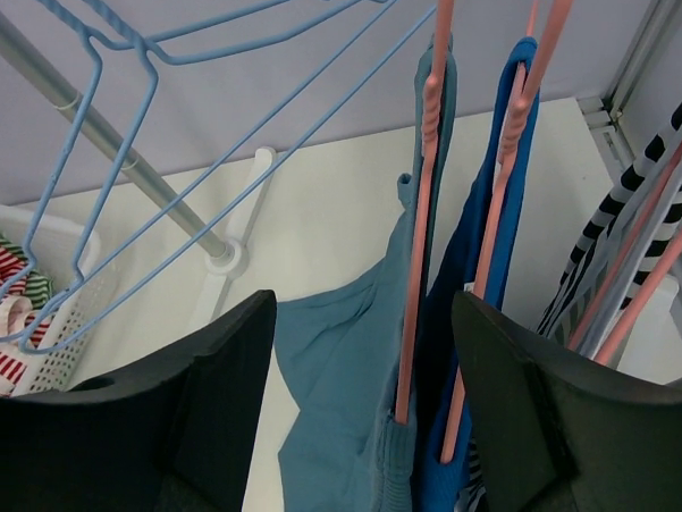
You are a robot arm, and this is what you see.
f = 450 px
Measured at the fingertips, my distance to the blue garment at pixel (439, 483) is 9cm.
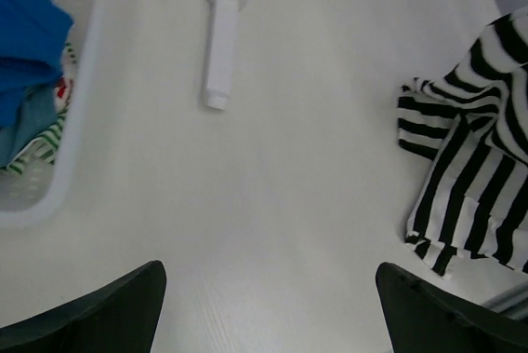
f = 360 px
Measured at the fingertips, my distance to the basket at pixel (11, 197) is 34cm.
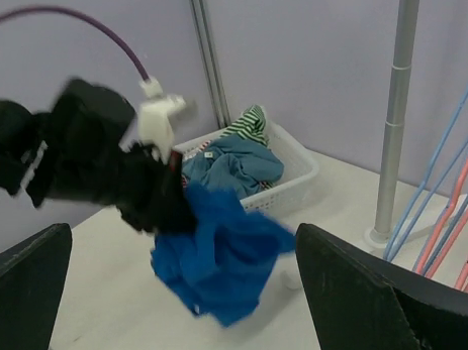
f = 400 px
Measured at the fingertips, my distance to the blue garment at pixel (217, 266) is 30cm.
